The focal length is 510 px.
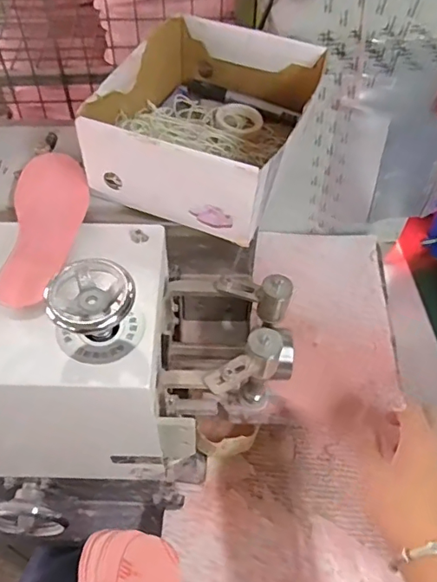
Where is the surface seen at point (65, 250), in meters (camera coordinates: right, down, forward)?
(-0.139, -0.036, 0.462)

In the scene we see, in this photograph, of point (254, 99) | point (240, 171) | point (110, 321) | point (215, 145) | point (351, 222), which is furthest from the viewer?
point (351, 222)

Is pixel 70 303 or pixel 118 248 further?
pixel 118 248

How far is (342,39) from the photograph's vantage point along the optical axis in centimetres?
60.1

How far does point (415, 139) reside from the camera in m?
0.71

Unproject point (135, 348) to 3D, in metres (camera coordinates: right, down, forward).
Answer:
(-0.065, 0.045, 0.398)

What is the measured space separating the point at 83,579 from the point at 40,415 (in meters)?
0.26

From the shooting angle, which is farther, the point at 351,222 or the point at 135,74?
the point at 351,222

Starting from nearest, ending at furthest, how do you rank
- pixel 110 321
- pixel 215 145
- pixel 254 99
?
pixel 110 321 → pixel 215 145 → pixel 254 99

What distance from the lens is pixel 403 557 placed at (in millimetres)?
363

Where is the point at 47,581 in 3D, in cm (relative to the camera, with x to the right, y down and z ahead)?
(-21.5, 36.5, 61.8)

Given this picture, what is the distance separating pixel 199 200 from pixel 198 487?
33.9 centimetres

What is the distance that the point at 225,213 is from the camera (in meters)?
0.47

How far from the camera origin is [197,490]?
0.59m

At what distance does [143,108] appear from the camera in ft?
1.88

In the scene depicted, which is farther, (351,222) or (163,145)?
(351,222)

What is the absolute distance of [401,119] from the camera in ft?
2.26

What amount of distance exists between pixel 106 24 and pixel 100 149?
0.39 meters

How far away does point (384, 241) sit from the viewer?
0.87m

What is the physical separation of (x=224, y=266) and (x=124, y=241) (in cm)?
12.8

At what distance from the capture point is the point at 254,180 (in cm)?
43.0

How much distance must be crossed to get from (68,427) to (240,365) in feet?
0.97

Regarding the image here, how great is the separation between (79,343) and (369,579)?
0.41m
